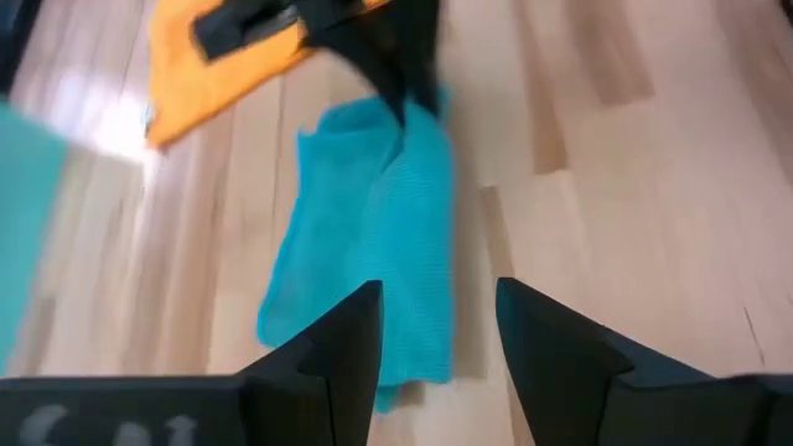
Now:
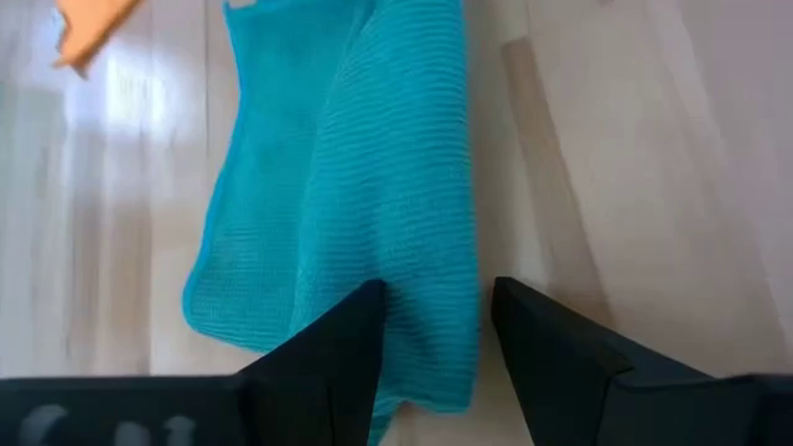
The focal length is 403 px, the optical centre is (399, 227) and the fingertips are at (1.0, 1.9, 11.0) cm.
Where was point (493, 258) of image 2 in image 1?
[468, 312]
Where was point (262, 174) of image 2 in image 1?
[316, 242]
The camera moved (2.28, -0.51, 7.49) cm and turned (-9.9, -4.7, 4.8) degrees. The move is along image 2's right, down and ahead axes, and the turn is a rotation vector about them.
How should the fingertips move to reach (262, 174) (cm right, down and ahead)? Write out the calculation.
In image 1: (316, 242)
Lens distortion: small
Corrected for the turn = (316, 242) rotated by (9.9, 4.7, -4.8) degrees = (348, 178)
Shift in x = 348 - 262 = 86 px
Pixels from centre = 348 - 399 = -51 px
Depth = (focal length * move right - pixels from centre * move ahead) / shift = (403 * 2.28 - (-51) * 7.49) / 86 = (918.84 - (-381.99)) / 86 = 1300.83 / 86 = 15.1 cm
Right of the camera = (x - centre x) * depth / focal length = (262 - 399) * 15.1 / 403 = -5.1 cm
Down from the camera = (y - centre y) * depth / focal length = (174 - 227) * 15.1 / 403 = -2.0 cm
Offset = (right, down, depth) - fingertips = (-5.1, -2.0, 15.1) - (1.0, 1.9, 11.0) = (-6.1, -3.9, 4.1) cm
Between the fingers? no
